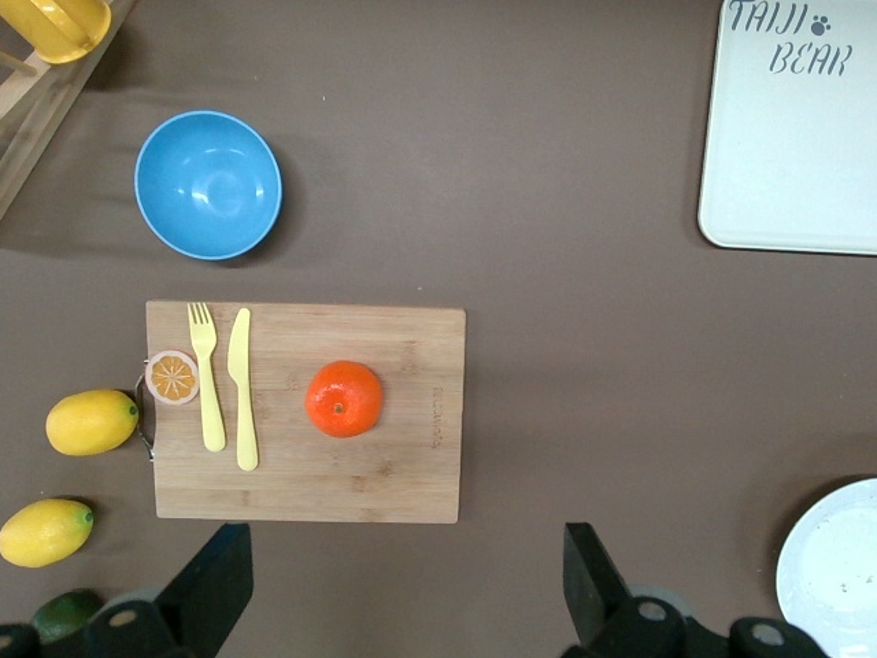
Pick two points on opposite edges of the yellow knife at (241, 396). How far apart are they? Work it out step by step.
Real span ≈ 16.6 cm
Edges: (237, 314), (246, 469)
Apparent span = √((246 - 237)² + (469 - 314)²) = 155 px
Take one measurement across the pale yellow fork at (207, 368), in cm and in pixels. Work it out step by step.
Real span ≈ 15.6 cm
Edges: (199, 303), (218, 450)
Apparent span = √((218 - 199)² + (450 - 303)²) = 148 px
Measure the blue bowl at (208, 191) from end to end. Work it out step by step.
Real span ≈ 13.6 cm
Edges: (208, 111), (208, 259)
Apparent span = 259 - 111 = 148 px
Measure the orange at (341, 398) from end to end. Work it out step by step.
Real span ≈ 7.4 cm
Edges: (306, 398), (383, 398)
Apparent span = 383 - 306 = 77 px
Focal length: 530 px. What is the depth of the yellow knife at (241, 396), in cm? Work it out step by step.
Depth = focal length × real span / apparent span = 530 × 16.6 / 155 = 56.8 cm
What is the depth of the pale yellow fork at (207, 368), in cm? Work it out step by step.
Depth = focal length × real span / apparent span = 530 × 15.6 / 148 = 55.9 cm
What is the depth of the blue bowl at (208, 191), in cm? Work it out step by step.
Depth = focal length × real span / apparent span = 530 × 13.6 / 148 = 48.7 cm
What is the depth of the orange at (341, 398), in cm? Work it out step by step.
Depth = focal length × real span / apparent span = 530 × 7.4 / 77 = 50.9 cm
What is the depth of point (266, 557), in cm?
59.3
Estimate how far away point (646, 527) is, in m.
0.603
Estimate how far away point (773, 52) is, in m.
0.539
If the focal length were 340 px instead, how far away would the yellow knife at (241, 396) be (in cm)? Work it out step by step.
Depth = focal length × real span / apparent span = 340 × 16.6 / 155 = 36.4 cm
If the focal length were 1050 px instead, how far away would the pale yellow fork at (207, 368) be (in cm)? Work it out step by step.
Depth = focal length × real span / apparent span = 1050 × 15.6 / 148 = 110.7 cm
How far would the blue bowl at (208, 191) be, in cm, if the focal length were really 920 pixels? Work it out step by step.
Depth = focal length × real span / apparent span = 920 × 13.6 / 148 = 84.5 cm
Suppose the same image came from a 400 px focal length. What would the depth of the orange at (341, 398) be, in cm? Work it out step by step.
Depth = focal length × real span / apparent span = 400 × 7.4 / 77 = 38.4 cm
